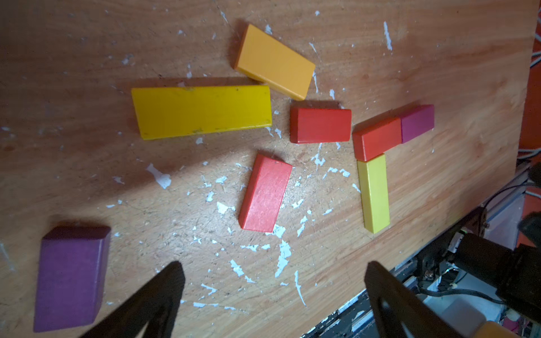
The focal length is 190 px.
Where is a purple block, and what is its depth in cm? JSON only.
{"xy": [418, 121], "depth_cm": 22.3}
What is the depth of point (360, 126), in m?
0.21
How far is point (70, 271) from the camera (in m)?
0.12
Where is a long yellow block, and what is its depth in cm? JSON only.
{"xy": [190, 110], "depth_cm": 12.7}
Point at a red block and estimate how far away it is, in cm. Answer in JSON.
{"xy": [271, 173], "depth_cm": 15.9}
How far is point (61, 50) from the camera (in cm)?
10.8
